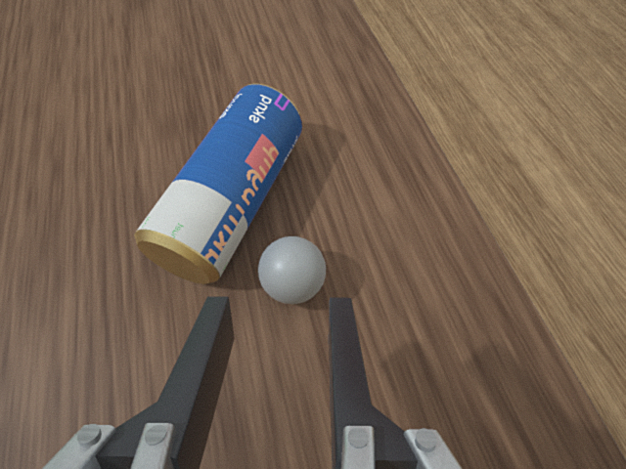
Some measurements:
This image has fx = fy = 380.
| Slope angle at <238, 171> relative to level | 33° |
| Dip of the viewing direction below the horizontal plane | 60° |
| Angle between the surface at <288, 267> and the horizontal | 21° |
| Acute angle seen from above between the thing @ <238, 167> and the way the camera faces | 19° |
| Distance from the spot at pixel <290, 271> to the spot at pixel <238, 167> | 7.0 cm |
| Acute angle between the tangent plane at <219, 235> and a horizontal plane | 57° |
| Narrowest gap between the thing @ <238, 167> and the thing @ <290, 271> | 1.7 cm |
